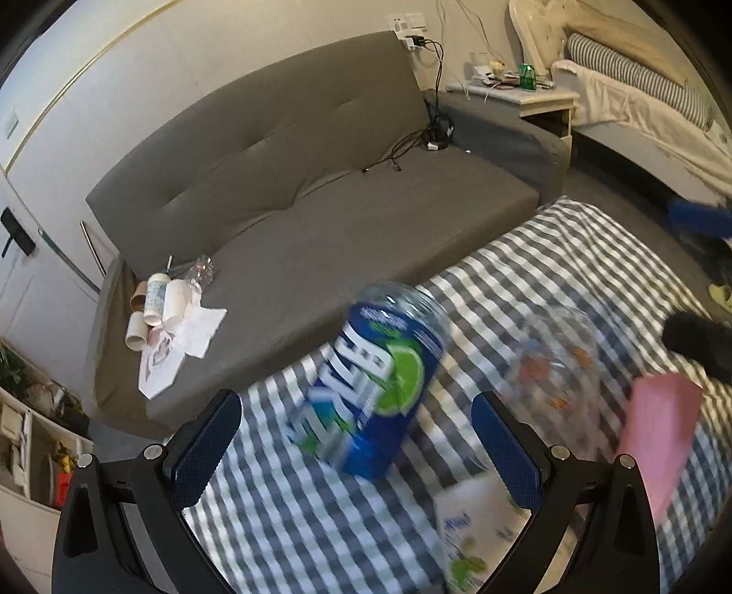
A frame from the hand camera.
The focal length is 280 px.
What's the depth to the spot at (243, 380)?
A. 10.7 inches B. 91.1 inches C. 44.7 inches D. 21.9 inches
D.
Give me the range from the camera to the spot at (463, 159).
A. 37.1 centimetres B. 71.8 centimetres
B.
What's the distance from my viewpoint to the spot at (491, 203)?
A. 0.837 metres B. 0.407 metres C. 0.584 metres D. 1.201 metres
C.
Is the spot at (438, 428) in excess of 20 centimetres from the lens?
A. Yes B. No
B.
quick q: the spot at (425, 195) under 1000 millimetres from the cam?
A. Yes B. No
A.
